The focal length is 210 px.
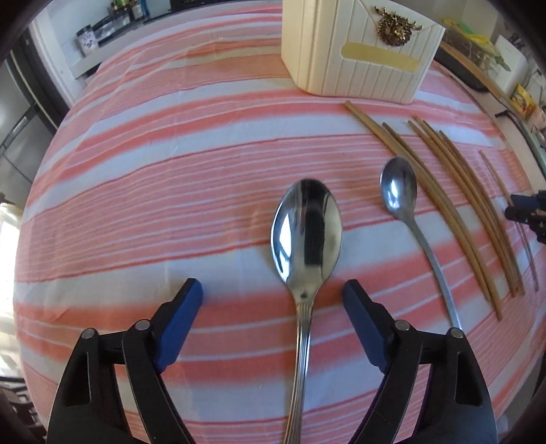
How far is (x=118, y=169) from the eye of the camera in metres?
0.149

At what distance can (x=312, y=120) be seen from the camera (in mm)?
166

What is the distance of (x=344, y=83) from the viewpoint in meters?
0.168

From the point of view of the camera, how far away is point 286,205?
0.375 ft

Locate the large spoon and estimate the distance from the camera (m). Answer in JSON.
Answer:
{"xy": [306, 231], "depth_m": 0.110}

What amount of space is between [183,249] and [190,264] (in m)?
0.011

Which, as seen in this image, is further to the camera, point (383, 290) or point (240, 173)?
point (240, 173)

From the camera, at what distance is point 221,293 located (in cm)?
11.4

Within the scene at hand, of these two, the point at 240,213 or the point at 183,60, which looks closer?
the point at 240,213

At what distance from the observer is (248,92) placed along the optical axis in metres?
0.182

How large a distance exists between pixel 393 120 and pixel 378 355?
212 millimetres

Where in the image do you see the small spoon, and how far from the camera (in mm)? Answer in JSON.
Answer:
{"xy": [403, 198], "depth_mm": 123}

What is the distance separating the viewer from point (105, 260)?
0.391 feet

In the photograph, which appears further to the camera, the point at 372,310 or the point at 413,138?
the point at 413,138

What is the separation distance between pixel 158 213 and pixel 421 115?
0.296 m

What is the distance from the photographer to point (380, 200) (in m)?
0.137

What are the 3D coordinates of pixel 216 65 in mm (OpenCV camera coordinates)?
(-71, -212, 212)

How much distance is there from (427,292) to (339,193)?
0.313ft

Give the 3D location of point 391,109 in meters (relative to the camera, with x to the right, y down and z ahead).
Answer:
(0.134, -0.129, 0.180)
